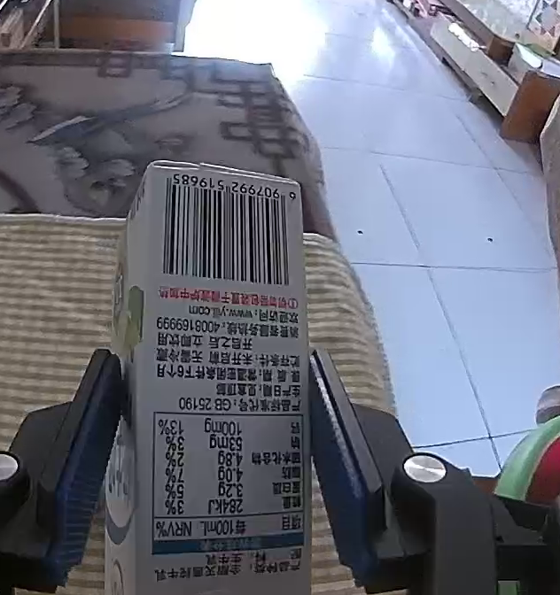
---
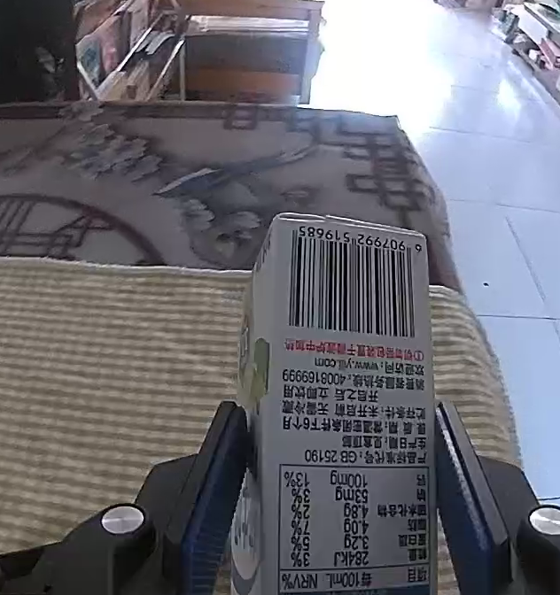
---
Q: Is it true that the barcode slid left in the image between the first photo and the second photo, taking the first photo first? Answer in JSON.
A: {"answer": "no"}
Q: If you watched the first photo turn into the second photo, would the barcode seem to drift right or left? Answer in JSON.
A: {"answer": "right"}
